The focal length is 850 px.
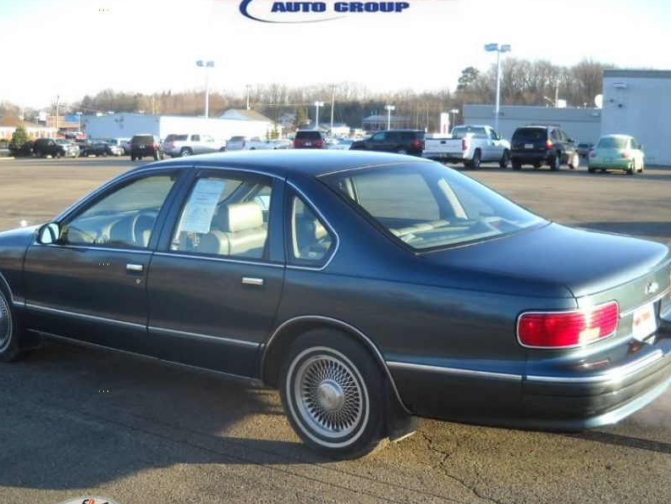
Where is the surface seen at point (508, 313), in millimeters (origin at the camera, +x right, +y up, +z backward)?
(794, -284, -3892)

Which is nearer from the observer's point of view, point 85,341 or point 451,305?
point 451,305

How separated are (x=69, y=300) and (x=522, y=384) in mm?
3196

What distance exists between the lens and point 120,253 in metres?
5.39

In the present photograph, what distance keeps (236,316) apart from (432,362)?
1.25 meters

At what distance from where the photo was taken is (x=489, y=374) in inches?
155

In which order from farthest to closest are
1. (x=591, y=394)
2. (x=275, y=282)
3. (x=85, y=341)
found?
(x=85, y=341)
(x=275, y=282)
(x=591, y=394)

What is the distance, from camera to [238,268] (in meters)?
4.80

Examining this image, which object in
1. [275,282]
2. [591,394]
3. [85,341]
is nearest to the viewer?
[591,394]

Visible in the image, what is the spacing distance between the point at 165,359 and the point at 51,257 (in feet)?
4.08

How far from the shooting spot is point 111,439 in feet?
15.7

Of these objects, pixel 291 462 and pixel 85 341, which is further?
pixel 85 341

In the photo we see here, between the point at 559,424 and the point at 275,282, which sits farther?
the point at 275,282

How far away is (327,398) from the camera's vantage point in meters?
4.47

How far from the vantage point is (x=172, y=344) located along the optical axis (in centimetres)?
509

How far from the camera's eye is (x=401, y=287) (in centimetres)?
416

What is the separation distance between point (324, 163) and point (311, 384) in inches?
53.1

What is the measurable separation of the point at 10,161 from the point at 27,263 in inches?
2109

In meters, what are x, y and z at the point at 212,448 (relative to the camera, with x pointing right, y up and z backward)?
(-0.68, -1.08, -4.65)

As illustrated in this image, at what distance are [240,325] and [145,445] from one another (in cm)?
85

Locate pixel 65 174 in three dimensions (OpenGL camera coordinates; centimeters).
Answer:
(-1038, 296, -3268)

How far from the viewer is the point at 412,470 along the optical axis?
171 inches

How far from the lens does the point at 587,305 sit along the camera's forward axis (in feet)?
12.8
